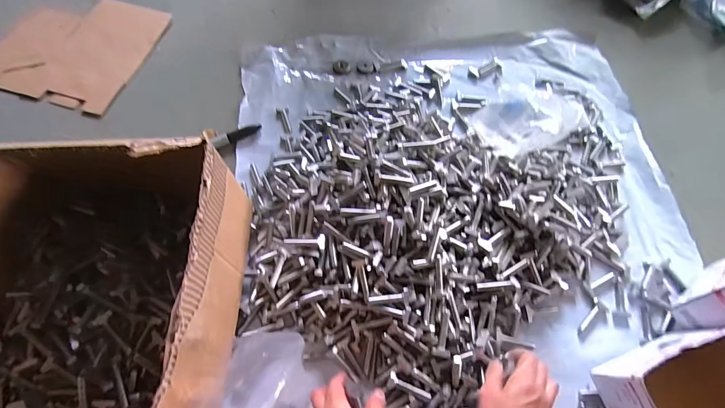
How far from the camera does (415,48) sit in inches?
27.67

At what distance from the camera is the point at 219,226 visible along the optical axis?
39.1 cm

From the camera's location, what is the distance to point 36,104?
60.5 cm

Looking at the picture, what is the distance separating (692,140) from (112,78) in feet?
3.623

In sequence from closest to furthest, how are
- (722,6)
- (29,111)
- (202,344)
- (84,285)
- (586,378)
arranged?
(202,344)
(84,285)
(586,378)
(29,111)
(722,6)

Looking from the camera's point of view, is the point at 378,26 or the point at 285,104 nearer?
the point at 285,104

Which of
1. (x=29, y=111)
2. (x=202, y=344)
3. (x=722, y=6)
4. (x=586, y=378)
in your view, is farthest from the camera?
(x=722, y=6)

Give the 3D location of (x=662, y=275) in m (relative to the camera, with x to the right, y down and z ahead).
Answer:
(0.436, 0.103, 0.521)

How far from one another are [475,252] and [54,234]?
529 millimetres

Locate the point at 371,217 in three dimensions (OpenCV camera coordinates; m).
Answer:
(0.012, 0.018, 0.467)

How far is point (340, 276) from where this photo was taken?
0.477m

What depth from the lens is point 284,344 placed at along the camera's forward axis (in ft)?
1.486

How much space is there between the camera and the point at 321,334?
468 mm

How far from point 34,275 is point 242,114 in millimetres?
358

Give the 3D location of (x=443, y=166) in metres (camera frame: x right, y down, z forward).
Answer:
(0.118, -0.055, 0.523)

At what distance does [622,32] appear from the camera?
77.7 cm

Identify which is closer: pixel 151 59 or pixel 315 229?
pixel 315 229

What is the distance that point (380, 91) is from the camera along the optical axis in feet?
2.116

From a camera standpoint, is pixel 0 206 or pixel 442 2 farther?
pixel 442 2

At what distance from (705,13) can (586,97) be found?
39.3 centimetres

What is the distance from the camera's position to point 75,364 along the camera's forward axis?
36.1 cm

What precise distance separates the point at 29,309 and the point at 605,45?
110.1cm

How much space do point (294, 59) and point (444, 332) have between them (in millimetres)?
533
